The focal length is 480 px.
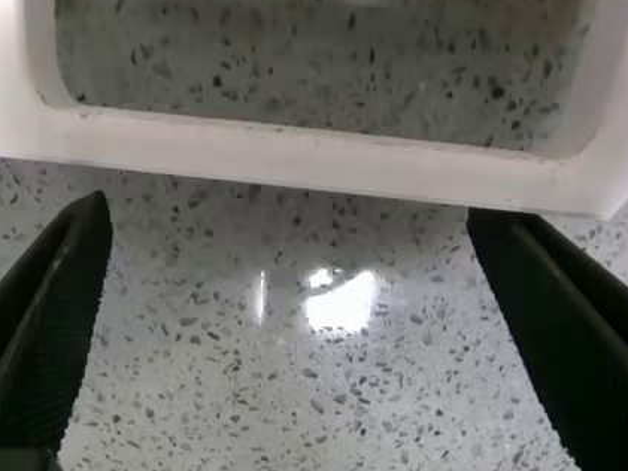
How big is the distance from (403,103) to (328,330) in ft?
0.236

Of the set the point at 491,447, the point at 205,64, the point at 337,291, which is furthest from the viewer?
the point at 491,447

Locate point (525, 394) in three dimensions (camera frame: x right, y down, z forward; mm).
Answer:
(68, 52, 168)

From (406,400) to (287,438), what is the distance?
43 mm

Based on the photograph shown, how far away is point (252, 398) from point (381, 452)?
0.049 metres

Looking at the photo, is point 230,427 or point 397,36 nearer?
point 397,36

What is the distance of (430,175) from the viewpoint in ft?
0.362

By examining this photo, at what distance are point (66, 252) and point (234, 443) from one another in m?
0.106

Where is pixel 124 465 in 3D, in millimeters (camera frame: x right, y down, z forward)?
(-68, 83, 166)

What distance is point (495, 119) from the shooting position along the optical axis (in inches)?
5.50

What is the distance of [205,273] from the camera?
14.6 centimetres

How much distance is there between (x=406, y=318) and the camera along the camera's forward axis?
0.156m

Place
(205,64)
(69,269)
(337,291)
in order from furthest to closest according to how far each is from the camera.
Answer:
1. (337,291)
2. (205,64)
3. (69,269)

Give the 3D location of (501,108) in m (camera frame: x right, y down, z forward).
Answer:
(0.051, -0.035, 0.139)

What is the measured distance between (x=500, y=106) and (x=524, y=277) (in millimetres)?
55

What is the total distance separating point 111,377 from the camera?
0.509 feet

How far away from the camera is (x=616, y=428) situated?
0.082 metres

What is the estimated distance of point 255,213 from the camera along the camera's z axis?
0.466 feet

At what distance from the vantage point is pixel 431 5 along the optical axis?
129mm

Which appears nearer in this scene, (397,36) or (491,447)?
(397,36)

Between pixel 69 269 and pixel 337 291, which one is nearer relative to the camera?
pixel 69 269

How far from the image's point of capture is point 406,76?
0.134 metres

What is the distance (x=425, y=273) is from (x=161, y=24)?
10.5cm
